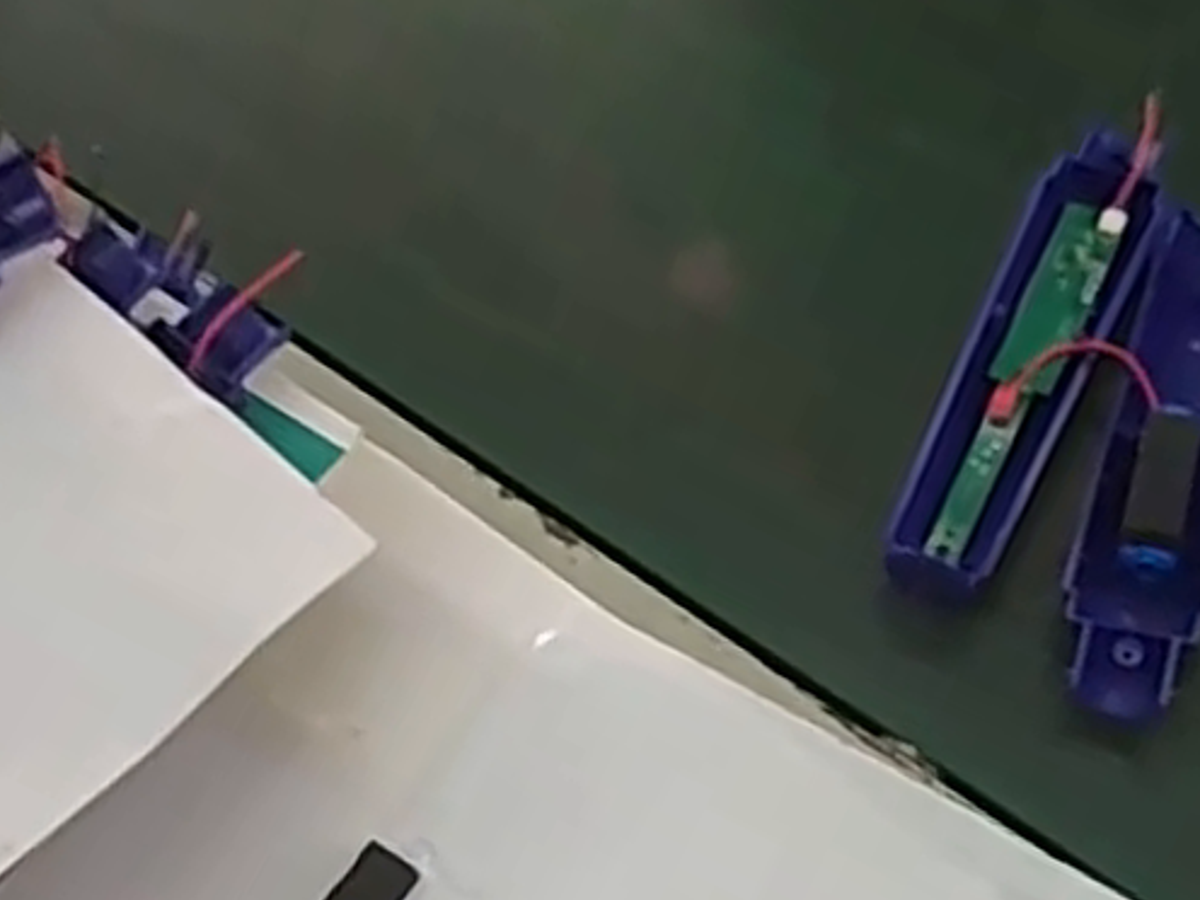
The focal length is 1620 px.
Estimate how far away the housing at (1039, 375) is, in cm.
48.4
